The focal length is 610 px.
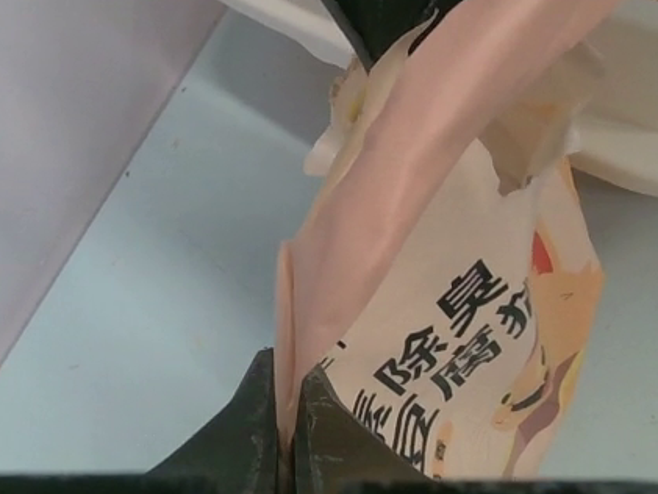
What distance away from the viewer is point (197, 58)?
545 millimetres

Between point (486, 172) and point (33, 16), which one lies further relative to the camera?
point (33, 16)

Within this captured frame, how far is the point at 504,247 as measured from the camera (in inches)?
7.39

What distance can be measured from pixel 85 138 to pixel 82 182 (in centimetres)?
4.0

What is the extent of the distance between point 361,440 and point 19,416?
20.55 inches

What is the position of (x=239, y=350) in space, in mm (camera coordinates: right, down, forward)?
(-65, 76, 443)

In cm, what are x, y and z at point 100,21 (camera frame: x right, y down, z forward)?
(-17.9, -17.7, 47.9)

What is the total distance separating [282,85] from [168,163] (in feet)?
0.391

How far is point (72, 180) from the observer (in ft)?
1.724

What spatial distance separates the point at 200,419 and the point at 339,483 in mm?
388

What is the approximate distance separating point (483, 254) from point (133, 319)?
1.234 feet

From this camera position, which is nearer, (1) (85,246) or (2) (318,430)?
(2) (318,430)

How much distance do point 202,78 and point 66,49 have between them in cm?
11.5

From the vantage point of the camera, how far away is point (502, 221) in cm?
18.6

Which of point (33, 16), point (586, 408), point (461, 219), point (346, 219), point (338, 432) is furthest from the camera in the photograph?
point (33, 16)

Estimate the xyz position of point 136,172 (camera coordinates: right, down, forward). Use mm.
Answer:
(-170, -66, 539)

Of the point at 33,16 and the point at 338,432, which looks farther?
the point at 33,16

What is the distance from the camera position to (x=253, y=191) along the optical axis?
0.477m

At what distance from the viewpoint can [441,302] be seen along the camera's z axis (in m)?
0.176

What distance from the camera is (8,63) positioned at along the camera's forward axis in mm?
440

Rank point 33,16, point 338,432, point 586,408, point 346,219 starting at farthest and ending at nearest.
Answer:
point 33,16, point 586,408, point 346,219, point 338,432

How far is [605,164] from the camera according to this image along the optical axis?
27.6cm

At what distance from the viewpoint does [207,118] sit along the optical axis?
1.708 ft
